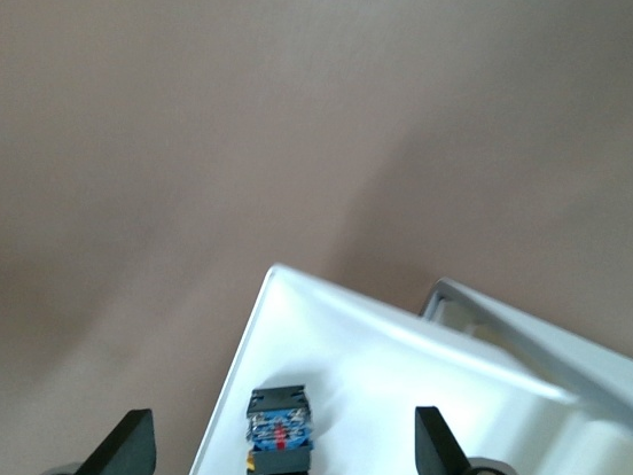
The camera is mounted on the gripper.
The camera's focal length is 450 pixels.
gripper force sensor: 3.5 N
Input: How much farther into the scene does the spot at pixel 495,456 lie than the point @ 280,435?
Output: 43 millimetres
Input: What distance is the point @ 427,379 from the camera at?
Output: 276 millimetres
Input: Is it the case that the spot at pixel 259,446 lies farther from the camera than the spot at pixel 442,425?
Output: yes
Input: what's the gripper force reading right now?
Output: 3.5 N
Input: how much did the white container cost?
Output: i can't tell its price from a photo.
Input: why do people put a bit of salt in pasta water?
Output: it seasons the pasta while it cooks.
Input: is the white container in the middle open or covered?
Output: it's open, with no lid over it.
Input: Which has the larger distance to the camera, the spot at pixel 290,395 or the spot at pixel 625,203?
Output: the spot at pixel 625,203
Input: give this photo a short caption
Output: small item in a white container
